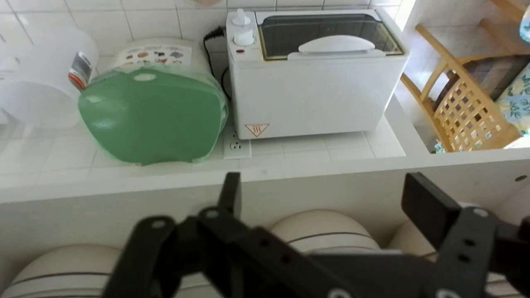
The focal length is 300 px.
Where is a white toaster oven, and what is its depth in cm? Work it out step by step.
Location: (317, 60)
Edge pixels: (231, 75), (406, 62)
Size in the image = √((406 - 231)² + (75 - 62)²) = 175 px
True size ≈ 34.3 cm
Depth = focal length · true size / size in the image = 300 · 34.3 / 175 = 58.8 cm
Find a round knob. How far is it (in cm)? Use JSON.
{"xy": [242, 20], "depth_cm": 62.0}
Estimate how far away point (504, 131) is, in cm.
126.1
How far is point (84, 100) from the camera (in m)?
0.56
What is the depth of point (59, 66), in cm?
57.6
